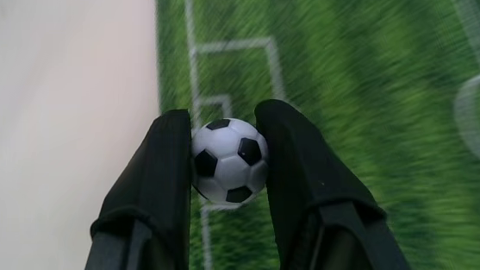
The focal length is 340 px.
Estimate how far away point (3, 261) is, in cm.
10.7
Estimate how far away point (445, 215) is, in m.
0.101
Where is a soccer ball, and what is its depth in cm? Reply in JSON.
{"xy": [229, 160], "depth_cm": 8.0}
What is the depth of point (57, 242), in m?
0.108
